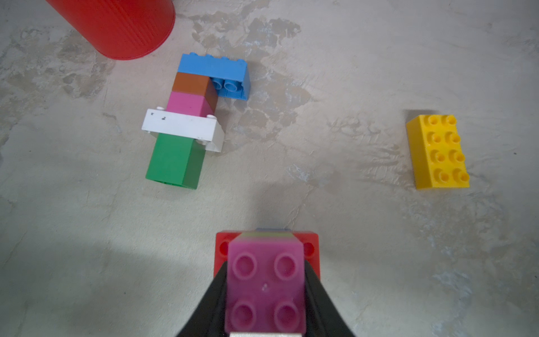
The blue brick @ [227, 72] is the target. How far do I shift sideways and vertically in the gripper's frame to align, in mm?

left by 38, up by 82

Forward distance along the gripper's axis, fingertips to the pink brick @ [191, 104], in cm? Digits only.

11.5

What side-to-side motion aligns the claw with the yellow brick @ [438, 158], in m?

right by 0.155

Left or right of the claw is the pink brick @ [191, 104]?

left

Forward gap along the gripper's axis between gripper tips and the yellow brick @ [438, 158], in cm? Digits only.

9.5

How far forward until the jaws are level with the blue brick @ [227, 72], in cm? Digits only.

13.5

